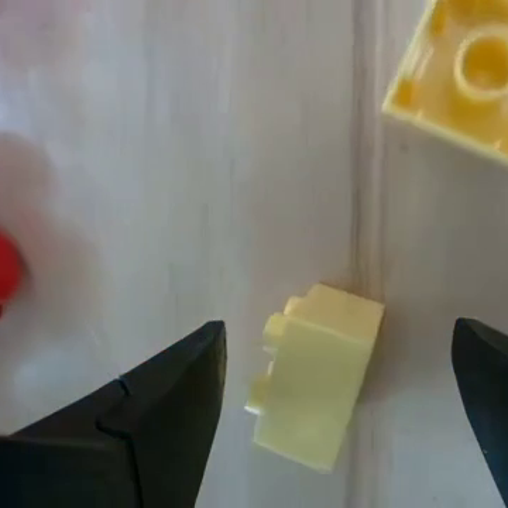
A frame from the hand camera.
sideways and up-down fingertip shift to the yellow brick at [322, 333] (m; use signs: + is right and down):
-0.005, -0.006
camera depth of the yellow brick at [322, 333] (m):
0.100
